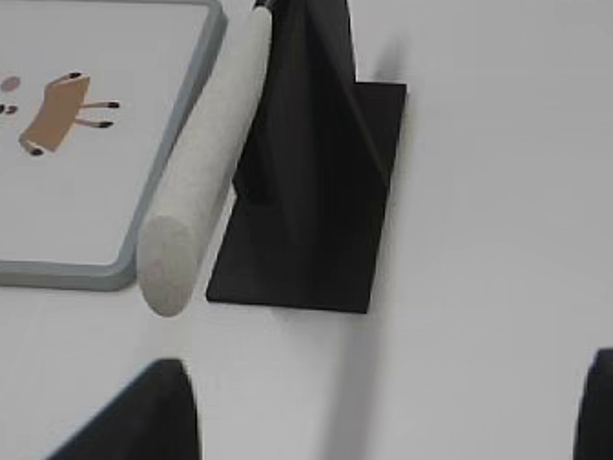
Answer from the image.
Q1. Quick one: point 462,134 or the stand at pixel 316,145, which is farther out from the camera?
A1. point 462,134

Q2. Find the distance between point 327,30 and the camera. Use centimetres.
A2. 42.6 centimetres

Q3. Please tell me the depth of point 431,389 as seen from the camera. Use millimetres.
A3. 386 millimetres

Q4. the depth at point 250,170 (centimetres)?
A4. 35.7 centimetres

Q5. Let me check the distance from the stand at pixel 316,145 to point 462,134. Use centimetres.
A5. 10.3 centimetres

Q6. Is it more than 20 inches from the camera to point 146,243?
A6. no

